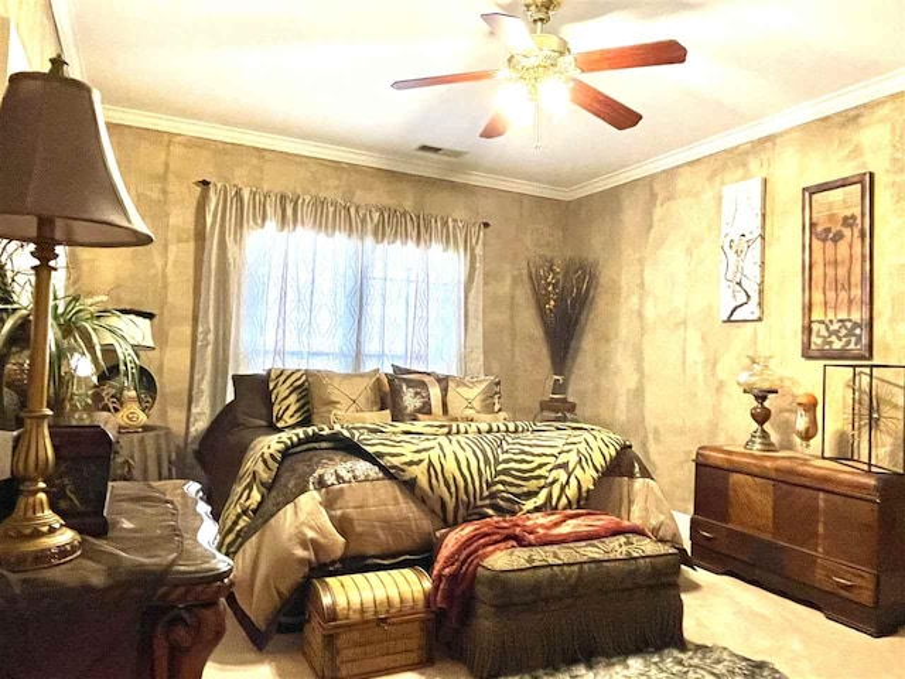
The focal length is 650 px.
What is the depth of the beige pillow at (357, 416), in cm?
378.4
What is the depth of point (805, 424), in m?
3.45
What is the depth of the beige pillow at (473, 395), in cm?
421.1
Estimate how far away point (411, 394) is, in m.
4.05
